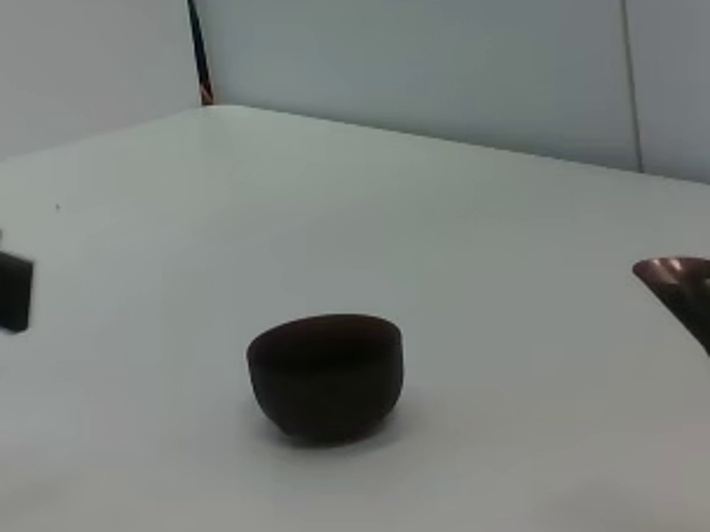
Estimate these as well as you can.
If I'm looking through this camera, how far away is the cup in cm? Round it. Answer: 44
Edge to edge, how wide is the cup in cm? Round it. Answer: 5
